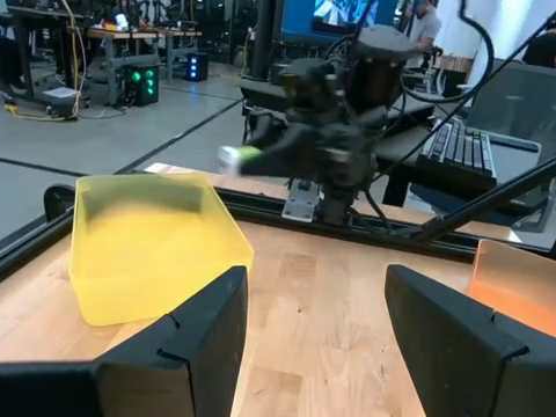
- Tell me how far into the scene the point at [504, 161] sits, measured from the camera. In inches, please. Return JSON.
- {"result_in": 37.0}
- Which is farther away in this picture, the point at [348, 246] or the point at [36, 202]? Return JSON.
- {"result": "point at [36, 202]"}
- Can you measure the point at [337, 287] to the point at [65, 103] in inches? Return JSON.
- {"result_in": 156.7}
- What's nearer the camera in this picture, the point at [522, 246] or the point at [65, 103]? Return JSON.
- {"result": "point at [522, 246]"}
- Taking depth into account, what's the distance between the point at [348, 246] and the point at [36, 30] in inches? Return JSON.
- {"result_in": 171.9}
